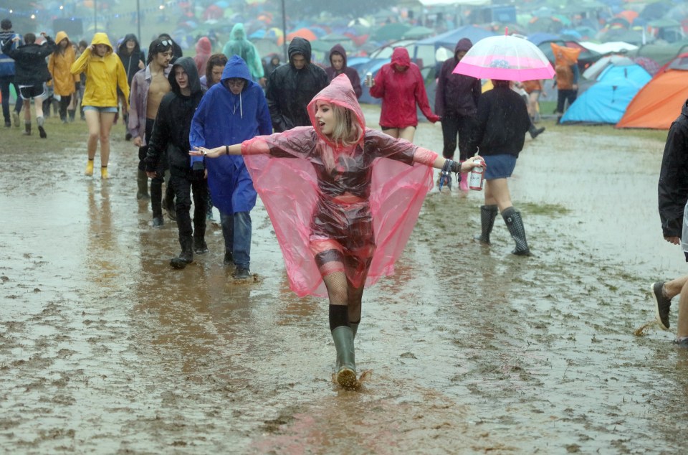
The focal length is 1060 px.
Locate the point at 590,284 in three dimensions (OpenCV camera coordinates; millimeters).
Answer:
(1967, 454, 8445)

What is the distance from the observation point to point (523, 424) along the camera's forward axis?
4.98m

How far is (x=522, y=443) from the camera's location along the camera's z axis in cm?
471

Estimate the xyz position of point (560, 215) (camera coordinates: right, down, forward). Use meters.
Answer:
(2.45, -0.13, 11.98)

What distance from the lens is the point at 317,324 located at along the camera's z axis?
6.89 m

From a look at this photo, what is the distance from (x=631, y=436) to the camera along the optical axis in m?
4.86

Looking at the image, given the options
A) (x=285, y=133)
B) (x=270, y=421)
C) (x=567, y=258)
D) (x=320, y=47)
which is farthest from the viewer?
(x=320, y=47)

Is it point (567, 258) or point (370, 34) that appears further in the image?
point (370, 34)

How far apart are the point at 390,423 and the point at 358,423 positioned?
146 mm

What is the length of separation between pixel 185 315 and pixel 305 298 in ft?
3.23

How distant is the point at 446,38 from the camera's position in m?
36.2

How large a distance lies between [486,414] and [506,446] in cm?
47

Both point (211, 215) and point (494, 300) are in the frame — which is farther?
point (211, 215)

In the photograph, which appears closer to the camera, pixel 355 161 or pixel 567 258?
pixel 355 161

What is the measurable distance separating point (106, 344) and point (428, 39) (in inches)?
1242

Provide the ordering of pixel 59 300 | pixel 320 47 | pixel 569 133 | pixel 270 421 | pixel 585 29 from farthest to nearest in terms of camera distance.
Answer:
1. pixel 585 29
2. pixel 320 47
3. pixel 569 133
4. pixel 59 300
5. pixel 270 421

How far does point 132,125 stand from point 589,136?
13.8m

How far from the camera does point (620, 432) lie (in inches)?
193

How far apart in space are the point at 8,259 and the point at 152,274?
1277mm

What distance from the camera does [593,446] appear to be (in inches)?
185

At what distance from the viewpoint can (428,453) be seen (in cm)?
454

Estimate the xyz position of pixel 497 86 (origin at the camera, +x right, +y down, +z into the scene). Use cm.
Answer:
(139, -128, 961)

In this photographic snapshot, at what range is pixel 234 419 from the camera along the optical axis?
491 centimetres
